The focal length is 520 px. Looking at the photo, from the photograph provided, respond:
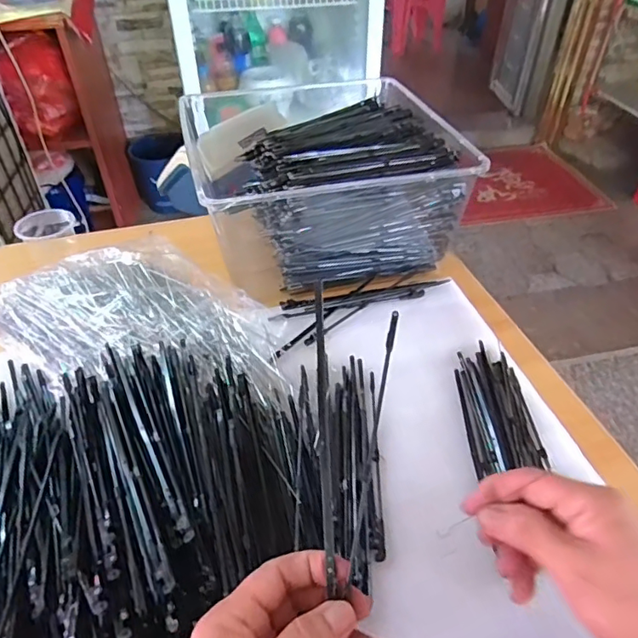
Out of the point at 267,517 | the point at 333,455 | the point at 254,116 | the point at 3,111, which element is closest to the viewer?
the point at 267,517

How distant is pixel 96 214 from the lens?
1813 mm

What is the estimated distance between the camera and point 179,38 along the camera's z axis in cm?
143.9

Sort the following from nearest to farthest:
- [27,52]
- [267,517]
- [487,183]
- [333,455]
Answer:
[267,517] → [333,455] → [27,52] → [487,183]

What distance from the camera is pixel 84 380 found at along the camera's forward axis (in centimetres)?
45.1

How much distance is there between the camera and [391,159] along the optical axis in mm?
574

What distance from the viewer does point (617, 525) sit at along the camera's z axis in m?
0.262

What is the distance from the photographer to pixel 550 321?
5.486ft

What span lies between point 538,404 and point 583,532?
8.19 inches

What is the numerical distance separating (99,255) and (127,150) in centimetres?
159.8

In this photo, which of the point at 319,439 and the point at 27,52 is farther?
the point at 27,52

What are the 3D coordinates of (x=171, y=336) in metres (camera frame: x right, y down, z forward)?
(-0.139, 0.016, 0.488)

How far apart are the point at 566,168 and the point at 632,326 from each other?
2.931ft

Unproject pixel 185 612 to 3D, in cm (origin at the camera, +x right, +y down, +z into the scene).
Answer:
(-7.7, 17.0, 30.0)

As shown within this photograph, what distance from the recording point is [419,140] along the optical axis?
605 millimetres

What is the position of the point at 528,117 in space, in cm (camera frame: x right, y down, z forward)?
(105.5, -101.2, 260.7)

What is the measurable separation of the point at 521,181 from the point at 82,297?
84.26 inches

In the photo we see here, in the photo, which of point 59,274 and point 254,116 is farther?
point 254,116

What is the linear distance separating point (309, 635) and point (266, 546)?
0.103 meters

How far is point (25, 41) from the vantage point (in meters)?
1.436

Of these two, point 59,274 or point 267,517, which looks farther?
point 59,274

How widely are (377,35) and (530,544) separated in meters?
1.565

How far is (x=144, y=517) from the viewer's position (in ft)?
1.092
